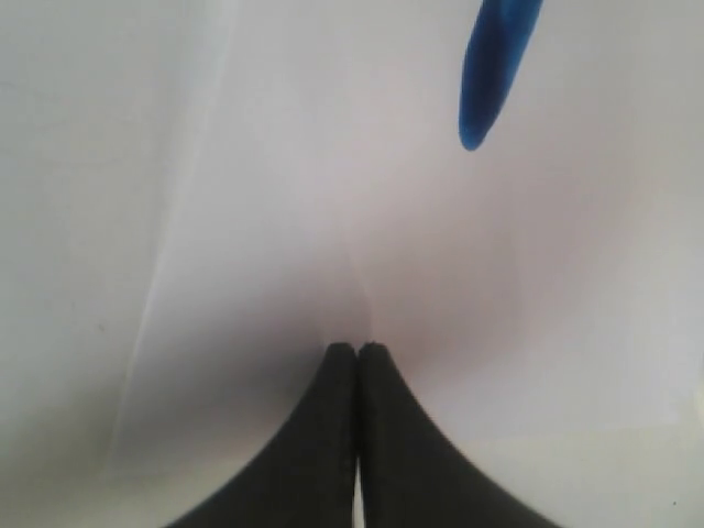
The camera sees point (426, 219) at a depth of 5.6 in.
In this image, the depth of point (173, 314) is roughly 4.0 in.
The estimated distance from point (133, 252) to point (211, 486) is 2.1 in.
